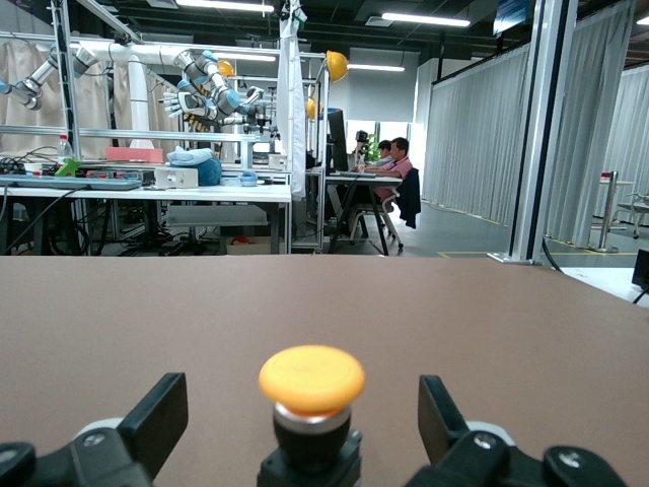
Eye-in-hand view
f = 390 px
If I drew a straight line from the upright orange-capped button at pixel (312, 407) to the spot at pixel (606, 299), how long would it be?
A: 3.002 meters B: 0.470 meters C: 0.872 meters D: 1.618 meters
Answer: B
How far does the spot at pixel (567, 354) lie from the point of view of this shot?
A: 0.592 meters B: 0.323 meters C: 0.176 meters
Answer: B
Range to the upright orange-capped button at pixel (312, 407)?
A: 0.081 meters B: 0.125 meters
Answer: B
